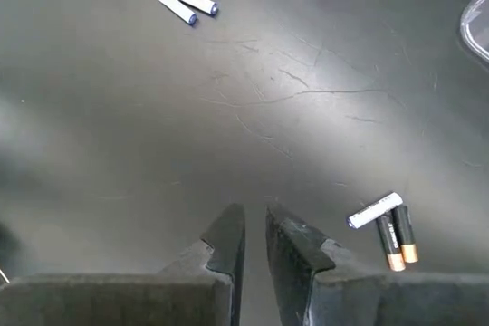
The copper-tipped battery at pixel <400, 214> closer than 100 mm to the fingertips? No.
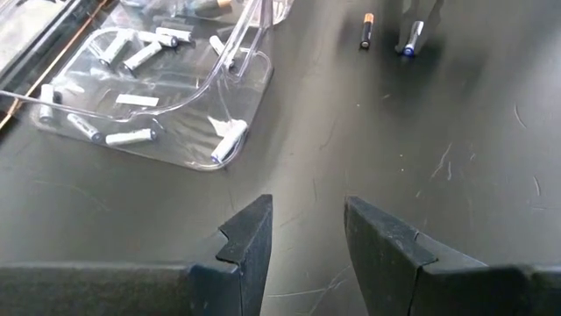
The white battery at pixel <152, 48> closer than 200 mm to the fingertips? No.
